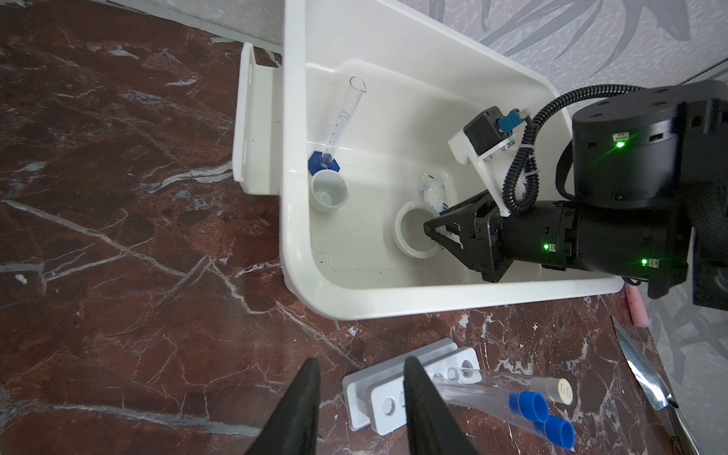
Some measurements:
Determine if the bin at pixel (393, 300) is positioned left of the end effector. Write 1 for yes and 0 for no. 0
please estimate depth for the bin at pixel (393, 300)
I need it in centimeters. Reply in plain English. I'd estimate 13.2 centimeters.
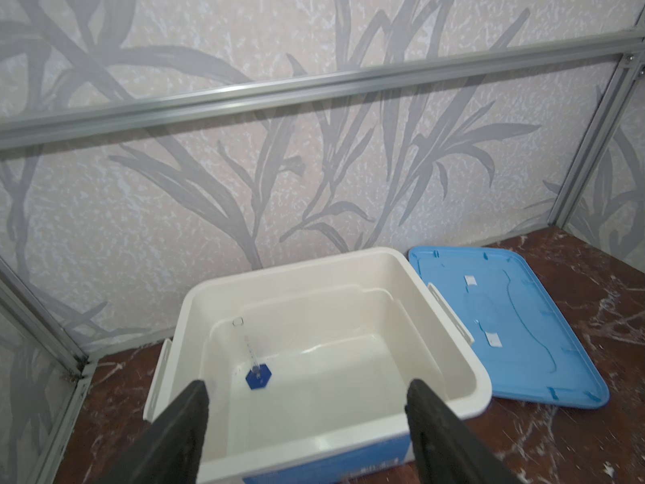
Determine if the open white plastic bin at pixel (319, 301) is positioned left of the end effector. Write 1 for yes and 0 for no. 0
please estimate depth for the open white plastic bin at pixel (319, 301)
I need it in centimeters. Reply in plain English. I'd estimate 44.7 centimeters.
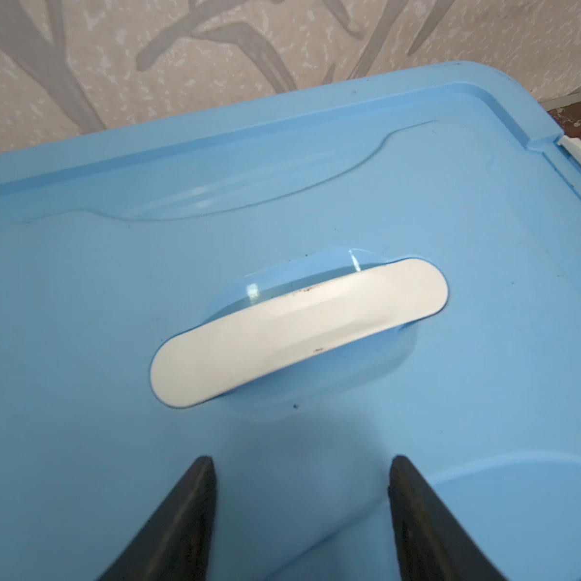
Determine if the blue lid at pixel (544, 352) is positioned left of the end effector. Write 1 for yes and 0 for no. 0
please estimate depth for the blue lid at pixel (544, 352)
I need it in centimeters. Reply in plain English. I'd estimate 12.2 centimeters.
